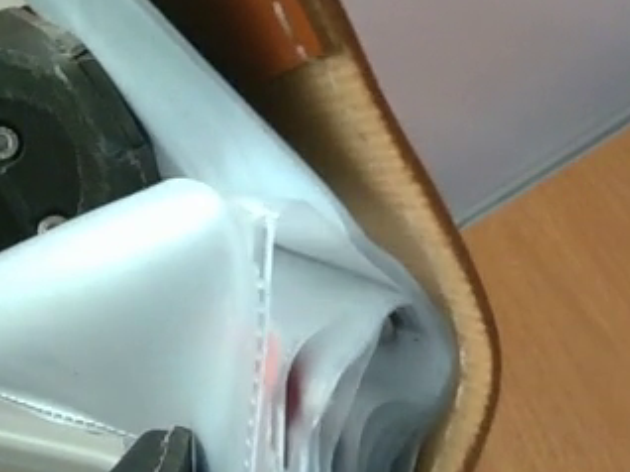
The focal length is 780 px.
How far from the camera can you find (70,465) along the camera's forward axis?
43.9 centimetres

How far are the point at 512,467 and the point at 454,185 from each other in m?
0.303

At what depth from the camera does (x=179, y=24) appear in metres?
0.063

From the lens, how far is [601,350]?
20.01 inches

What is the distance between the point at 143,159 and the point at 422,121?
1.961 ft

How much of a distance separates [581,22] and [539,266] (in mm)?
216

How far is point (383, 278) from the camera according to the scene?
6.6cm

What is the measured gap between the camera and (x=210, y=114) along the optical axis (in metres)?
0.071

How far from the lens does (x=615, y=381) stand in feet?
1.603

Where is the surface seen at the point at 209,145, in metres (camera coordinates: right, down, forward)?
(-0.011, -0.009, 0.081)

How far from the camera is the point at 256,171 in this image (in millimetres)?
73

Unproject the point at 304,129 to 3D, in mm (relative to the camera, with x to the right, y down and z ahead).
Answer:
(-1, -8, 61)

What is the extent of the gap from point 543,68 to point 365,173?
653 millimetres

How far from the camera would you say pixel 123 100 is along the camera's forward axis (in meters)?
0.102

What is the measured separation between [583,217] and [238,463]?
21.80 inches

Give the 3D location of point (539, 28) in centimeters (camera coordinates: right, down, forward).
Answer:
(18.5, -17.2, 64.5)

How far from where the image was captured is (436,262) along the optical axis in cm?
6.2
